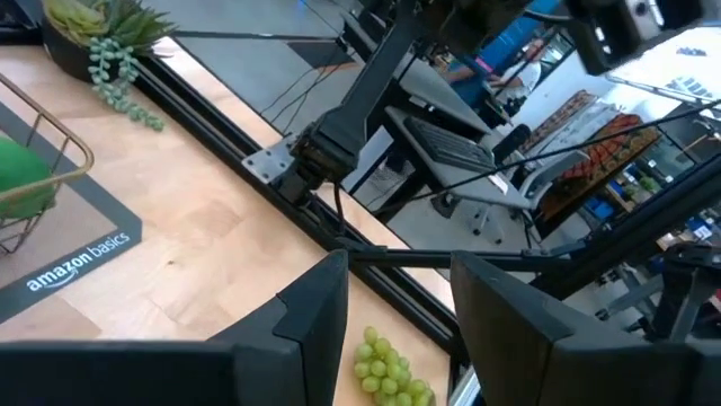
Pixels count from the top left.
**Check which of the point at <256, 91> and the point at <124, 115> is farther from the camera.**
the point at <256, 91>

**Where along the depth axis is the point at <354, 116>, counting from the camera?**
51.0 centimeters

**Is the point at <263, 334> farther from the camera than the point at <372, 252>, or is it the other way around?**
the point at <372, 252>

